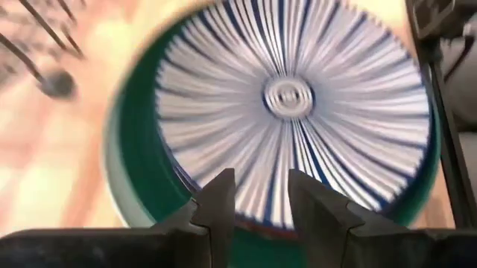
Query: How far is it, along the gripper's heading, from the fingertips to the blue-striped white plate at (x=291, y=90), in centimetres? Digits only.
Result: 10.0
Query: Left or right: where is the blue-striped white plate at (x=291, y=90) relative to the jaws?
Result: right
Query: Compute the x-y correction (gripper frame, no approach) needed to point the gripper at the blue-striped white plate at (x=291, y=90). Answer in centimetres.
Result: right by 3.0 / up by 2.4
